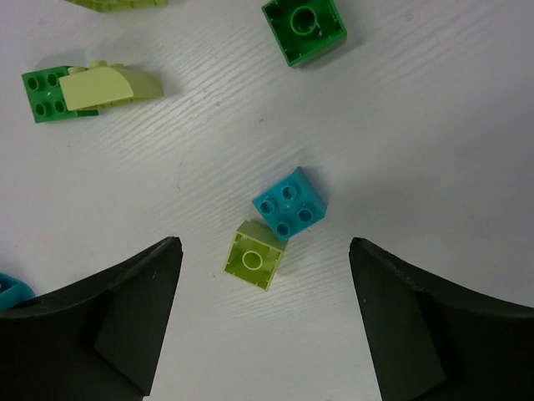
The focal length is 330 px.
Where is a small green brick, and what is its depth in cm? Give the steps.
Position in the image: (42, 83)
Opposite edges: (54, 68), (65, 118)
Span in pixels = √((65 - 54)² + (118 - 68)²) = 51 px
Physical span ≈ 3.1 cm
Distance = focal length × physical span / span in pixels = 330 × 3.1 / 51 = 20.1 cm
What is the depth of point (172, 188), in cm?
22.6
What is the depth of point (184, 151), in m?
0.216
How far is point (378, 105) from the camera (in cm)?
17.9
